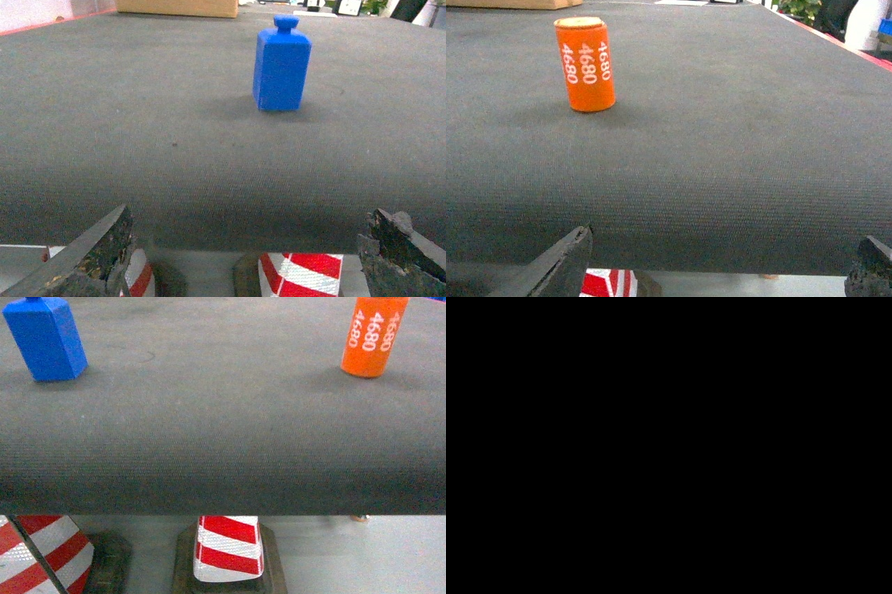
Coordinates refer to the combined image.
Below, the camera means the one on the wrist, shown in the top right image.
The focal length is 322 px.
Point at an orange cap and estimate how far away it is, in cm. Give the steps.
Position in the image: (585, 63)
Edges: (579, 17), (595, 111)
Span in pixels = √((595 - 579)² + (111 - 17)²) = 95 px
Real span ≈ 8.6 cm
Depth = focal length · real span / span in pixels = 322 · 8.6 / 95 = 29.1 cm
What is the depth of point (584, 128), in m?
0.29
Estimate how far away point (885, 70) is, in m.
0.49
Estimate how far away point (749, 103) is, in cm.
35.3
